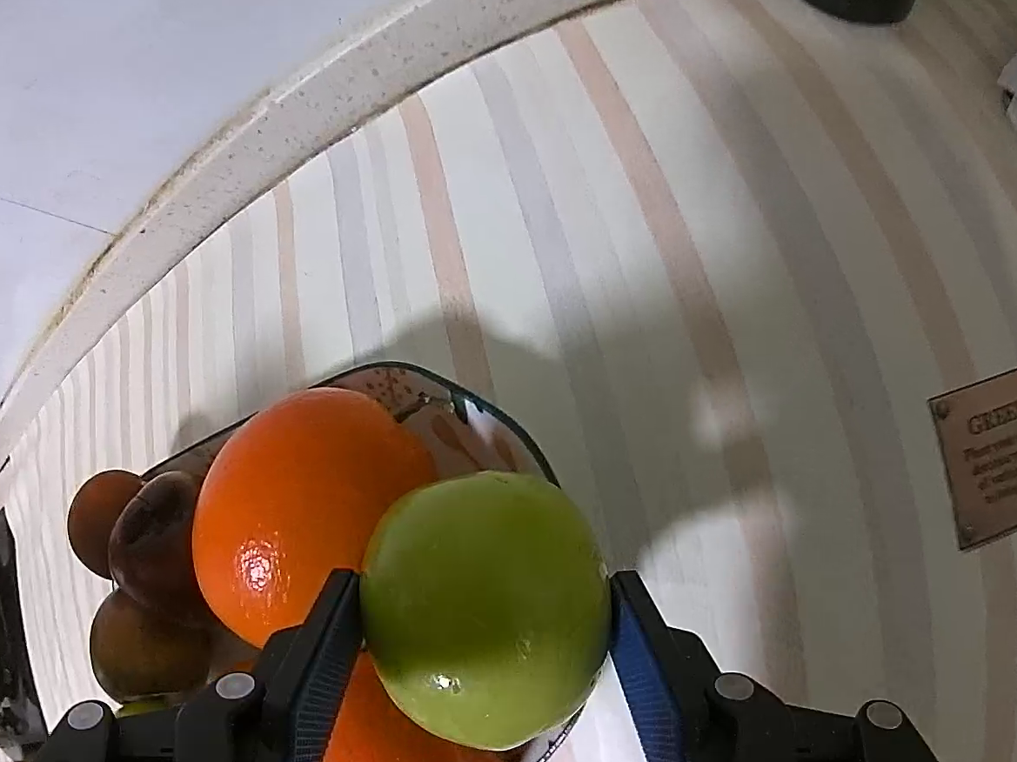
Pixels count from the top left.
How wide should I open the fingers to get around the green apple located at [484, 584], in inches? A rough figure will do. 2
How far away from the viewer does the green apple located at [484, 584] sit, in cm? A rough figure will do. 9
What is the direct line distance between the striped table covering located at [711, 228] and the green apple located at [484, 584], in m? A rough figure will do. 0.14
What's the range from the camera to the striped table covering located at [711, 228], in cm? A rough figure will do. 16
